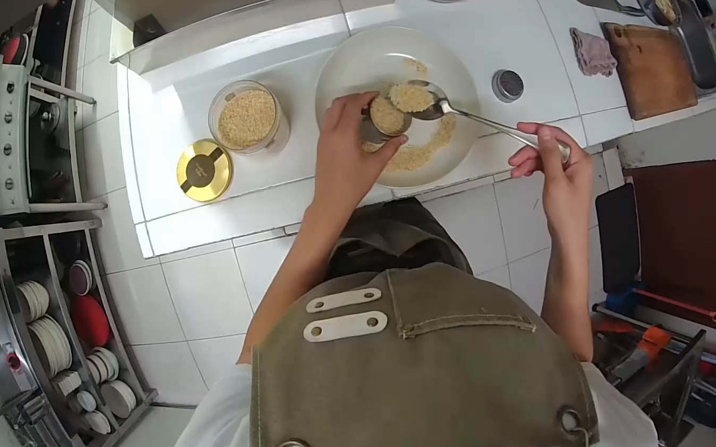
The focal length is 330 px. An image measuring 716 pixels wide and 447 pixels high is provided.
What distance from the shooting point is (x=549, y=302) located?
32.9cm

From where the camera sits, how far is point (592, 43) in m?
0.440

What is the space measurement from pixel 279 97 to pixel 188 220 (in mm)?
236

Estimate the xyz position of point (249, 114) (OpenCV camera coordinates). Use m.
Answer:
(-0.138, -0.137, 0.380)

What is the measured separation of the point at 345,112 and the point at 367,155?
0.053 metres

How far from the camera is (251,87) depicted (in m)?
0.377

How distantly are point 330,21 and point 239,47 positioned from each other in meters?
0.149

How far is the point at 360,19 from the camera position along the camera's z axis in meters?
0.440

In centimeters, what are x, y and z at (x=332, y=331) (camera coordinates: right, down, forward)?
(-1.9, 8.2, 23.8)

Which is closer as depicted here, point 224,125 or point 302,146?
point 224,125

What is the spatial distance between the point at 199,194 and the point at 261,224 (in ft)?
0.349

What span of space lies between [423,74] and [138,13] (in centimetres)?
55.9

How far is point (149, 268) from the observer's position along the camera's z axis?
4.274ft

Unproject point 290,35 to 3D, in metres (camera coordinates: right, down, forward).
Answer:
(-0.105, -0.285, 0.429)

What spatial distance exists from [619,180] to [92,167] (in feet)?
9.506

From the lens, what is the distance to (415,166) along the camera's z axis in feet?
1.485

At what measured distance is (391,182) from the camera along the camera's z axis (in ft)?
1.499

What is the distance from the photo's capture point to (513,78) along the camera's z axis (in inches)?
17.09

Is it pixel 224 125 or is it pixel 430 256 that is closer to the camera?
pixel 224 125

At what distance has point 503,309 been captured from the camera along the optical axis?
23.7 cm
